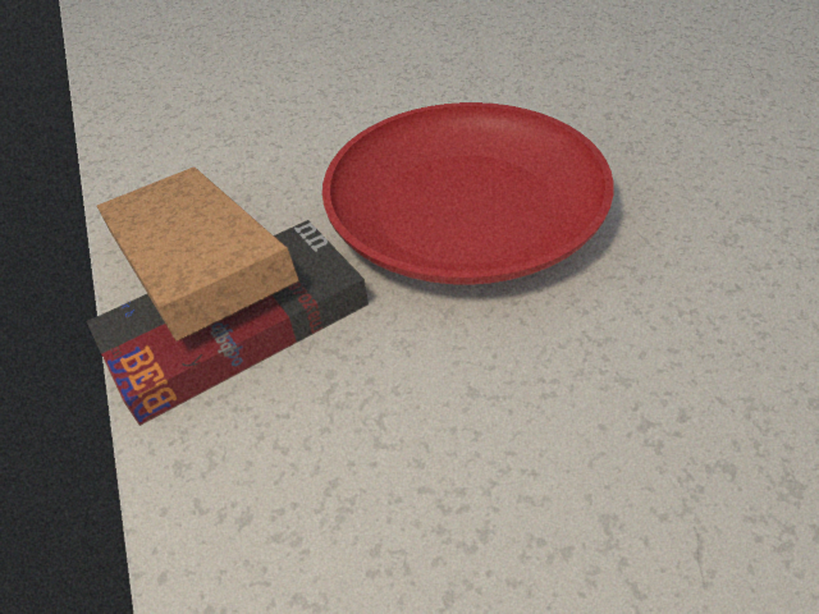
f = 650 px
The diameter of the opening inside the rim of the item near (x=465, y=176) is 138 millimeters.
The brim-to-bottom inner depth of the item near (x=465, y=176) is 18 millimeters.
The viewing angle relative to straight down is 43°.
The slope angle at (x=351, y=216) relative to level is 32°.
